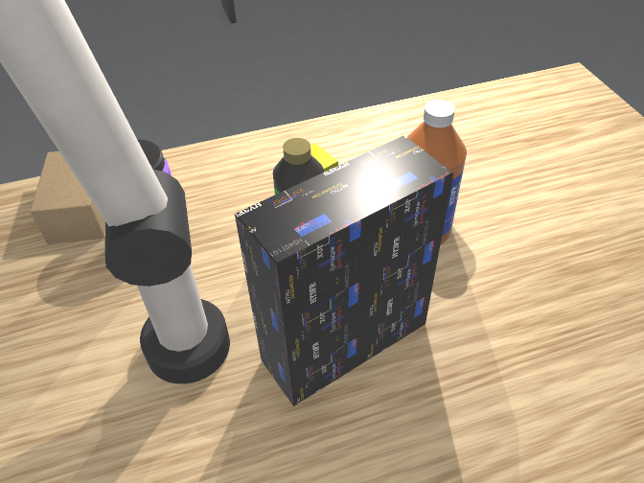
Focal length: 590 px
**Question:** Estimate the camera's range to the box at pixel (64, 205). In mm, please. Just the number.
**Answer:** 678

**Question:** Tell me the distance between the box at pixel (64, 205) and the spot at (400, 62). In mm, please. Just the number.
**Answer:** 2190

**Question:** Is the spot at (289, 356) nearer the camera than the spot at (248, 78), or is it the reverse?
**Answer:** spot at (289, 356)

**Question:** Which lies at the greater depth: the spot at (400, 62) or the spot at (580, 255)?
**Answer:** spot at (400, 62)

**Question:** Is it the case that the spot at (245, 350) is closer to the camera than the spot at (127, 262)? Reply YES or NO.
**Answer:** NO

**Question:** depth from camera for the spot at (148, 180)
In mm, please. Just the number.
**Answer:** 431

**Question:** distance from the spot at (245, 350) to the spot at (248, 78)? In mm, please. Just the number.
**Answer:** 2143

